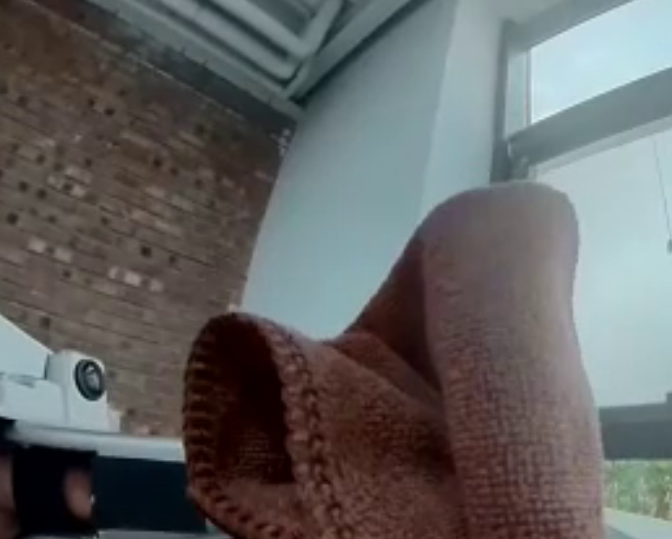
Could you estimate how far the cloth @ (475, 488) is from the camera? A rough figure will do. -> About 6 cm.
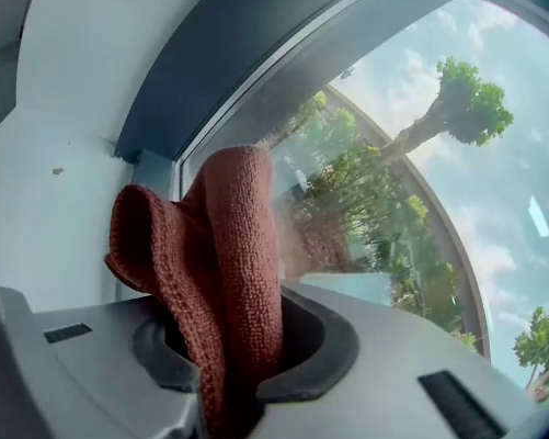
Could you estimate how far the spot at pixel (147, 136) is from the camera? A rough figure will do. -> About 22 cm.
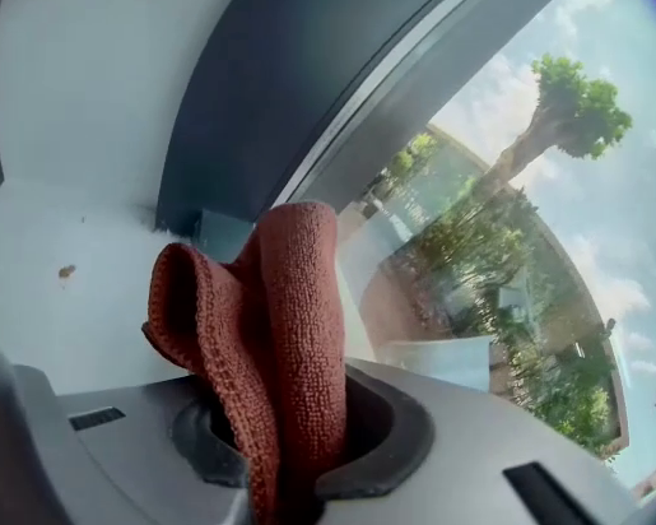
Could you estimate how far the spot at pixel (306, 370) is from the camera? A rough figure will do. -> About 6 cm.
